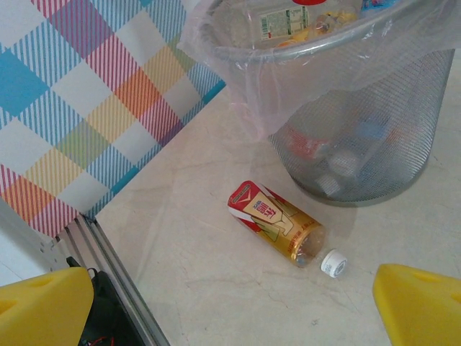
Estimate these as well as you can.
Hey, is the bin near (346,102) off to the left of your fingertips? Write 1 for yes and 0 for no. 0
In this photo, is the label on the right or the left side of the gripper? Right
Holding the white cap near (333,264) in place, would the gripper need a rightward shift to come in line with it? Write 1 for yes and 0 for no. 1
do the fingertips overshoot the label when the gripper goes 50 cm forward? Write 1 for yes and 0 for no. 1
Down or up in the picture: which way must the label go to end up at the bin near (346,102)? Down
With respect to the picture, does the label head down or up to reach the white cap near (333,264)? Down
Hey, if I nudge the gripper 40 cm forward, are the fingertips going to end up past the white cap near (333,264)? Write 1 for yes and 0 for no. 1
